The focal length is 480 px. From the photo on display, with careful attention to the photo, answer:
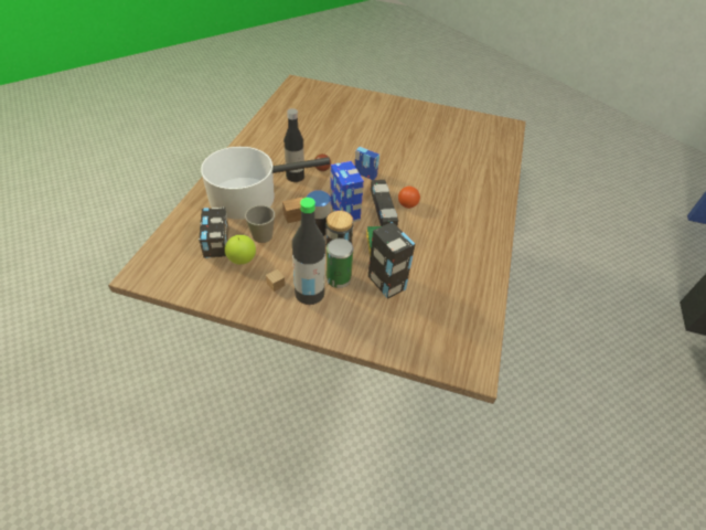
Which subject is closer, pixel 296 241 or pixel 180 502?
pixel 296 241

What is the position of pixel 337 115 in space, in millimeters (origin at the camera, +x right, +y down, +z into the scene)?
(-60, -563, 1798)

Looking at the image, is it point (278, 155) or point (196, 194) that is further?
point (278, 155)

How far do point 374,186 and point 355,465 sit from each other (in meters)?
1.089

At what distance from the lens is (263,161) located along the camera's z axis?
1442 mm

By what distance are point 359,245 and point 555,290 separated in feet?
5.159

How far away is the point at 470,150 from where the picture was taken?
5.530 ft

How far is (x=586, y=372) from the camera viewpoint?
85.75 inches

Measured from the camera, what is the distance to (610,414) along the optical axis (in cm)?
204.5

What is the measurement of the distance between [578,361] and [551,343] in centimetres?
13.9

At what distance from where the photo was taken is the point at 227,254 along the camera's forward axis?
123.0 centimetres

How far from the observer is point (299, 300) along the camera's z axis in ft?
3.913

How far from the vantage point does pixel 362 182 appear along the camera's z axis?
51.32 inches

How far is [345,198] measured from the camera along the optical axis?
132.3cm

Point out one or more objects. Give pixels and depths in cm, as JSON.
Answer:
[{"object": "bottle", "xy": [293, 147], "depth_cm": 141.8}, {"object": "box", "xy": [366, 162], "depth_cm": 150.7}]

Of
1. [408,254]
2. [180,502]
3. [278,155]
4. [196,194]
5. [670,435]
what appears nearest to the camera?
[408,254]

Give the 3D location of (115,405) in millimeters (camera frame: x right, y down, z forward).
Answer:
(-976, 577, 1958)

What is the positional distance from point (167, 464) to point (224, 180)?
3.652 ft
